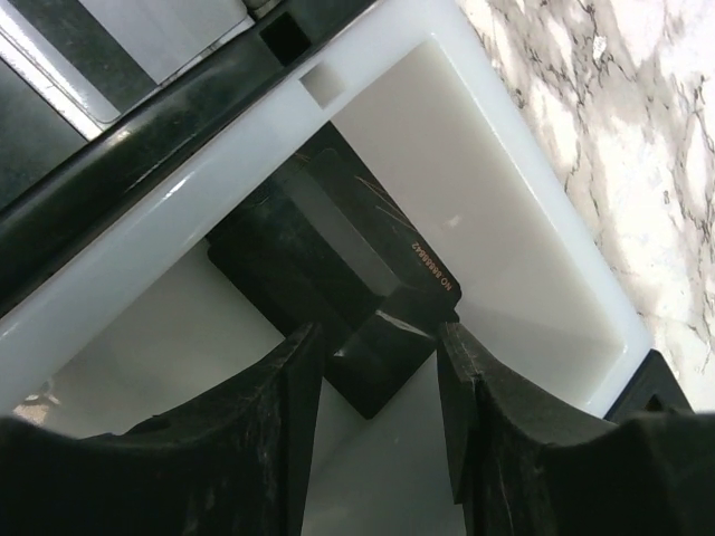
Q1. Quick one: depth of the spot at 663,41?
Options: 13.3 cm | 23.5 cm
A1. 23.5 cm

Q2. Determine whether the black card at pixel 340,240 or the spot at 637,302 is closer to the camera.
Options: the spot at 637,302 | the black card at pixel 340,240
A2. the black card at pixel 340,240

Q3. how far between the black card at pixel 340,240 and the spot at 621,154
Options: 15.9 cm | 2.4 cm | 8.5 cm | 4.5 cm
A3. 15.9 cm

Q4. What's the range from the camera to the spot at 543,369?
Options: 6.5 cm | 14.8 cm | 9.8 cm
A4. 14.8 cm

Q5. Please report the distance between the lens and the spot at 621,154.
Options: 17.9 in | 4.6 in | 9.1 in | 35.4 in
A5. 9.1 in

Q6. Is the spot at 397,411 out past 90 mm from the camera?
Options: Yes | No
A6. Yes

